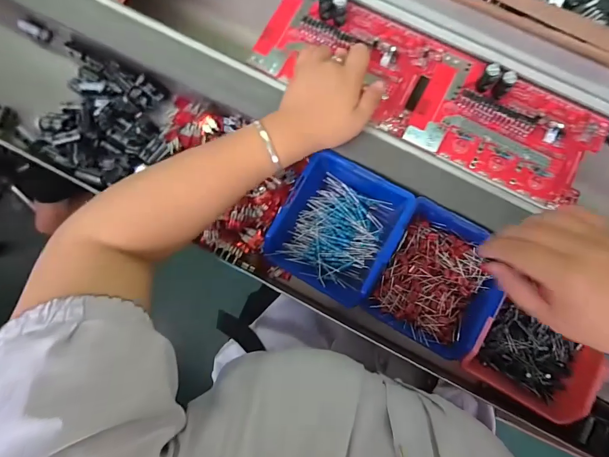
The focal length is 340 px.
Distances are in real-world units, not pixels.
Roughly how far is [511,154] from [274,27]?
0.310m

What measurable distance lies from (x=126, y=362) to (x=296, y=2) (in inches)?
16.27

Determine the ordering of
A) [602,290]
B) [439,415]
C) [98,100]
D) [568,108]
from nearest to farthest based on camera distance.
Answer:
[602,290], [439,415], [568,108], [98,100]

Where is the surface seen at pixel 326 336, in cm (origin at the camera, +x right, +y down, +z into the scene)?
(2.9, 13.2, 42.2)

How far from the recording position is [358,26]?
400 millimetres

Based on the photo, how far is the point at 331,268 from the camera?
14.83 inches

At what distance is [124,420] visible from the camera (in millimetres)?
192

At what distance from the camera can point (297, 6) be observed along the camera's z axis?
41.1 centimetres

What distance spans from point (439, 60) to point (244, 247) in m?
0.312

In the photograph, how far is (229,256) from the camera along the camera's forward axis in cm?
40.3

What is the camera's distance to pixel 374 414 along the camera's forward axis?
0.254 metres

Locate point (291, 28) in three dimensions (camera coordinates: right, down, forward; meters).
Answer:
(-0.013, -0.235, 0.406)

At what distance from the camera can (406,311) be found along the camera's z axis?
35.5 cm

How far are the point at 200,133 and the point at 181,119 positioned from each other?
4.5 centimetres

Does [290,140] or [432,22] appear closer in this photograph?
[290,140]

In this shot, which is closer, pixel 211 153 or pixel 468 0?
pixel 211 153

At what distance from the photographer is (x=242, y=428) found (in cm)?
21.7

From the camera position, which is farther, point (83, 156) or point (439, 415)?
point (83, 156)

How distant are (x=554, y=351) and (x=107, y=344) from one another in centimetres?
40.2

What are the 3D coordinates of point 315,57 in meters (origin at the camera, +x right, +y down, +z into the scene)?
(0.012, -0.167, 0.336)

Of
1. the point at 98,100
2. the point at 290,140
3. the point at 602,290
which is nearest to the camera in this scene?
the point at 602,290

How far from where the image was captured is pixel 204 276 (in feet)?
1.742

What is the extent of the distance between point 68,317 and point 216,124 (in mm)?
273
